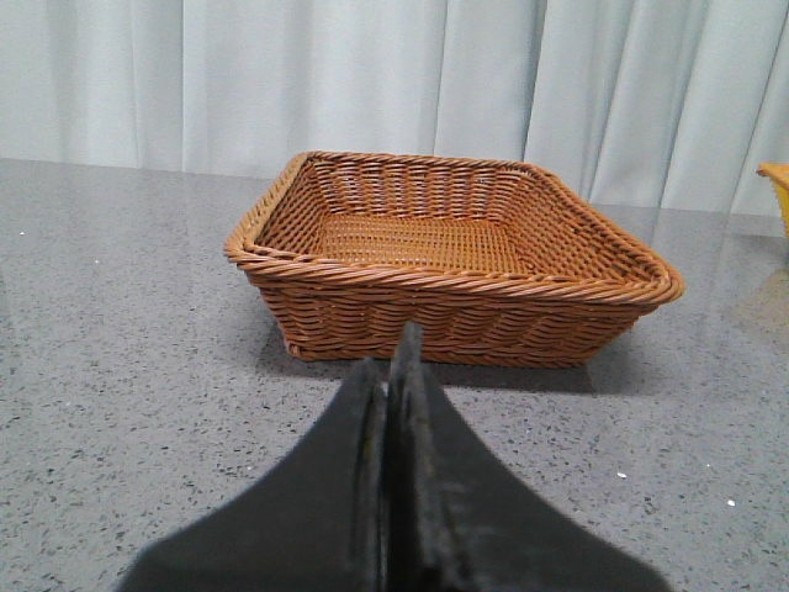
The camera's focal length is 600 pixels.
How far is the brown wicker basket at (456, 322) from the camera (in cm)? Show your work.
True size ≈ 23.9 cm
Edges: (226, 253), (672, 267)
Size in the image = sqrt((672 - 226)^2 + (267 - 253)^2) = 446 px
Depth = focal length * true size / size in the image = 600 * 23.9 / 446 = 32.2 cm
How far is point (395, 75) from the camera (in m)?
0.736
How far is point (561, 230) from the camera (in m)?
0.465
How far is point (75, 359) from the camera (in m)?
0.324
